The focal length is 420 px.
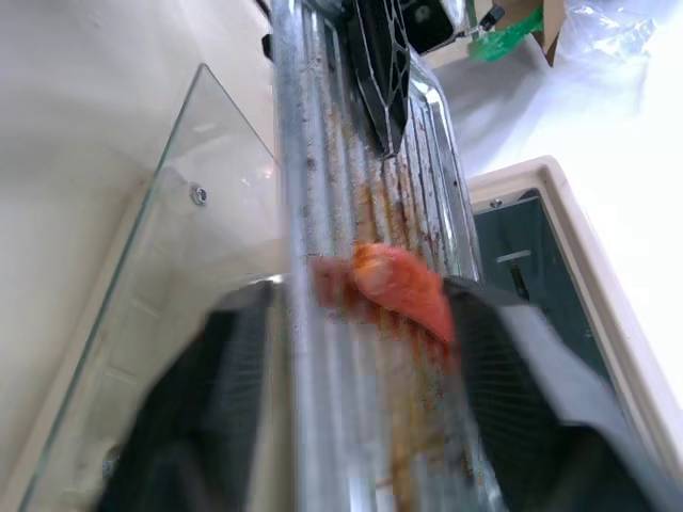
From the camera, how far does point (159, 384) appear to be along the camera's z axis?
6.9 cm

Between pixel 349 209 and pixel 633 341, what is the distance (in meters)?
0.151

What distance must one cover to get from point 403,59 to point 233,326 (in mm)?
137

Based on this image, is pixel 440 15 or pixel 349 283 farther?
pixel 440 15

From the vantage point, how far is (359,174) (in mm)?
146

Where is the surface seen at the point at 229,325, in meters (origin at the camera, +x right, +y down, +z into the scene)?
(-0.019, 0.012, 0.075)

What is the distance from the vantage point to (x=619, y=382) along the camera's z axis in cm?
18.5

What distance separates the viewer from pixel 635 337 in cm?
18.9

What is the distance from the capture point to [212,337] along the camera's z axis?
7.3cm

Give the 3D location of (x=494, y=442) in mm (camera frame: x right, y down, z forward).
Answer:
(27, 32, 71)

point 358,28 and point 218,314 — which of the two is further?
point 358,28

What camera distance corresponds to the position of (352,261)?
124mm

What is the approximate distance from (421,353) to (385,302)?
3.5 centimetres

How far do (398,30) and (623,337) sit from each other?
16.8 centimetres

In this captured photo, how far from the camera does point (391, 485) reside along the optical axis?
11.5 centimetres

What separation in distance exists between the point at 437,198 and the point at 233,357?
0.154 m

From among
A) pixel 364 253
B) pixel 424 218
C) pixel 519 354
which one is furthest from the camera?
pixel 424 218

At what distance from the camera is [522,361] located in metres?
0.065

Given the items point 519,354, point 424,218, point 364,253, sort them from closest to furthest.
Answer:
point 519,354 < point 364,253 < point 424,218

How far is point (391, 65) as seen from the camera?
15.5 cm

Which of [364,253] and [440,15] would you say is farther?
[440,15]

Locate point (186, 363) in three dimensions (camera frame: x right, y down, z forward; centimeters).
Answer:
(-2.5, 1.8, 7.0)

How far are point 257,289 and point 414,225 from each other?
10.1 cm
